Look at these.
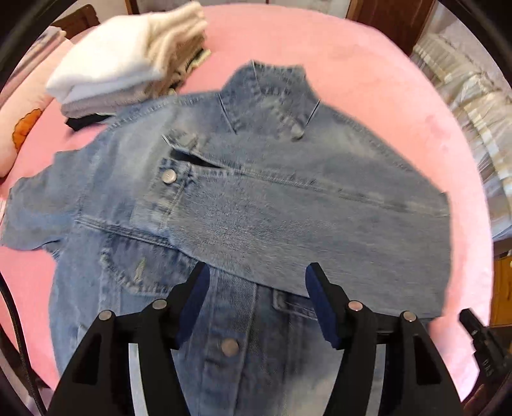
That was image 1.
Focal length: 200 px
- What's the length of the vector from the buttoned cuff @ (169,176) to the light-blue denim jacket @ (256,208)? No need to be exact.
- It comes to 10cm.
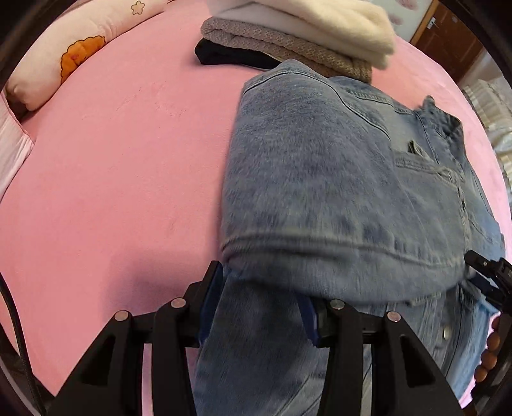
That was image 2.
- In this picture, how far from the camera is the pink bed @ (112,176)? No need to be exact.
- That's 15cm.
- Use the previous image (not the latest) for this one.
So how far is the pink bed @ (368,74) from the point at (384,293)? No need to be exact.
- Estimated: 47cm.
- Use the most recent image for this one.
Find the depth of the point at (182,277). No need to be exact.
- Looks like 13cm.
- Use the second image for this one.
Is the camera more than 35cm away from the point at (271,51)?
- No.
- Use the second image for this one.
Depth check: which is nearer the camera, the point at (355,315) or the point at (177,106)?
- The closer one is the point at (355,315).
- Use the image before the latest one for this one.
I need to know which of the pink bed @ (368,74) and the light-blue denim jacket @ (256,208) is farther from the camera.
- It would be the pink bed.
